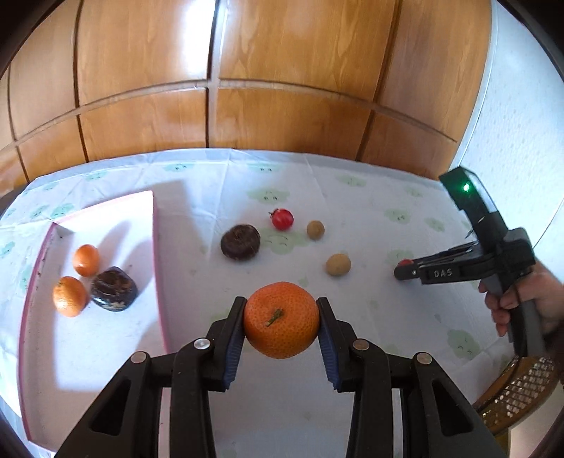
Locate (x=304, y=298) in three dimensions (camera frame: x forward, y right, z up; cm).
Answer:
(9.9, 1.1, -2.5)

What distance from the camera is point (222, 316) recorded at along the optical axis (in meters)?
0.185

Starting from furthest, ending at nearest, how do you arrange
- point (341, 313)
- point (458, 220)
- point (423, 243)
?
point (458, 220) > point (423, 243) > point (341, 313)

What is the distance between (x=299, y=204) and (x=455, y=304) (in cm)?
28.8

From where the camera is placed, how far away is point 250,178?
0.361 metres

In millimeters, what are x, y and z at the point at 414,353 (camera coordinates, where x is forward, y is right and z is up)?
(176, 142, -115)

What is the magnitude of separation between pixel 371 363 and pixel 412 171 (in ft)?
2.236

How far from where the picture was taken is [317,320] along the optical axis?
96mm

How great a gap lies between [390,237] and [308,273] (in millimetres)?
163

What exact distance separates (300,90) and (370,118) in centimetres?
19.0

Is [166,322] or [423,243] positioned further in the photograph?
[423,243]

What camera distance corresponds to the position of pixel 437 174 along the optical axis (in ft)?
1.869

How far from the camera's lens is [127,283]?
16.0 centimetres

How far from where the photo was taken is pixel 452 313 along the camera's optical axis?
21.8 centimetres

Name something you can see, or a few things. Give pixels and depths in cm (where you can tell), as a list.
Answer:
- pink-rimmed white tray [142, 267]: 19.8 cm
- orange tangerine [281, 320]: 9.0 cm
- woven basket [518, 391]
- dark passion fruit [114, 290]: 14.4 cm

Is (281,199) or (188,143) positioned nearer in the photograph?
(281,199)

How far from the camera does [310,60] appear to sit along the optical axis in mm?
330

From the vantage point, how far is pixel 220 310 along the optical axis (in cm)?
18.8
